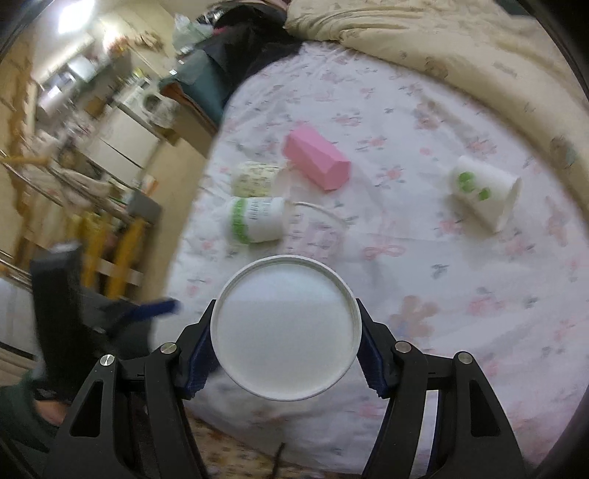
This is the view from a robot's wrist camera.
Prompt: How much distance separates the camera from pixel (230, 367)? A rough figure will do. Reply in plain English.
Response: Roughly 74 millimeters.

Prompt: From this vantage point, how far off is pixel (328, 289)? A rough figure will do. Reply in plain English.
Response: The depth is 87 millimeters.

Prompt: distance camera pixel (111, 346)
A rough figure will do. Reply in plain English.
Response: That's 124 millimeters.

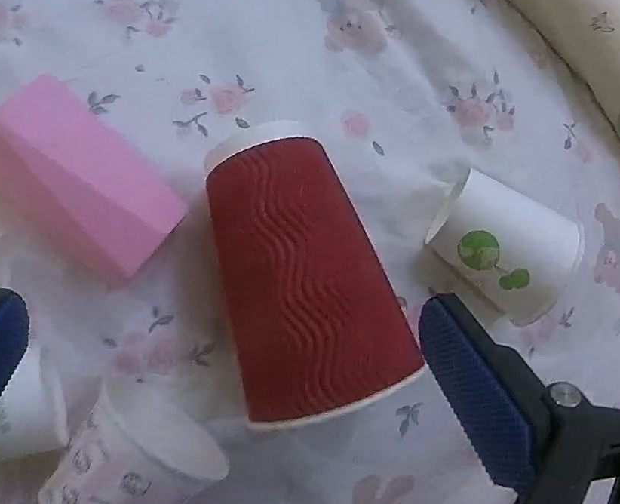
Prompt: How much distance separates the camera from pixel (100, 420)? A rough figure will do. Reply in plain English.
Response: Roughly 165 millimeters.

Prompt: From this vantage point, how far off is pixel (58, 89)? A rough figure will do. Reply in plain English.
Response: The depth is 180 millimeters.

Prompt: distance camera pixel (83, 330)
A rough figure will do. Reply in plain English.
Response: That's 218 millimeters.

